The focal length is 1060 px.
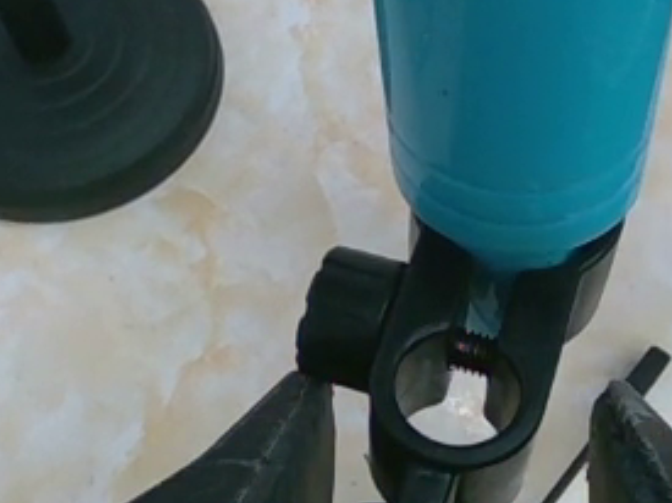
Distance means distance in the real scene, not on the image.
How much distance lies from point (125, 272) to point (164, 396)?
44 mm

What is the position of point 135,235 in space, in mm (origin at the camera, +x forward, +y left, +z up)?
(349, 63, 5)

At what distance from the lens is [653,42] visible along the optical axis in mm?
105

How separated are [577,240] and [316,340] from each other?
0.120 ft

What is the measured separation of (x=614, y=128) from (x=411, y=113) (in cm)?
2.2

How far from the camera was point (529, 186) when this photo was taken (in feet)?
0.375

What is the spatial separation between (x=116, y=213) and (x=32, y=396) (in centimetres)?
6.5

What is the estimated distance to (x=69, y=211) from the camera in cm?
34.8

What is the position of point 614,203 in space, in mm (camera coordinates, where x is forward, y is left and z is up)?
(121, -33, 6)

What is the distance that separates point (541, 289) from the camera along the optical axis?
0.128 metres

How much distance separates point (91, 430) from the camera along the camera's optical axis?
0.321 metres

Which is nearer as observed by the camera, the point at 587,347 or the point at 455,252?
the point at 455,252

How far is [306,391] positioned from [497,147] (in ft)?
0.143

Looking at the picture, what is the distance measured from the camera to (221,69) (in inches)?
14.52

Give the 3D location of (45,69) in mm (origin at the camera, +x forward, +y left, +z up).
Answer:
(357, 93, 59)

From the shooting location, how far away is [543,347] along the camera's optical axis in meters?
0.126

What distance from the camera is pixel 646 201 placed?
1.133 ft

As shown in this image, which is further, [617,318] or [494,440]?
[617,318]

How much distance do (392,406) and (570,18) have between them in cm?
5.0

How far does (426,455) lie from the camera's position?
12.1cm
